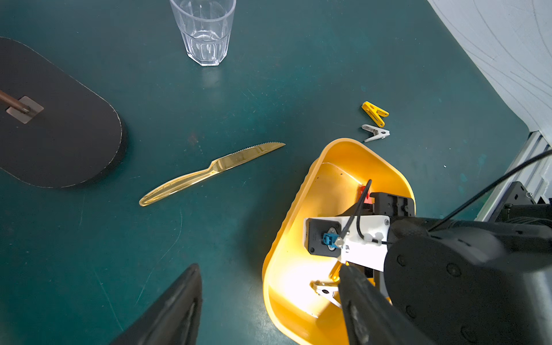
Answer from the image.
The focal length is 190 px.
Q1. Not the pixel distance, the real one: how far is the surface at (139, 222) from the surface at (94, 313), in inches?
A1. 3.8in

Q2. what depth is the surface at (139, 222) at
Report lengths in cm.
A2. 24.6cm

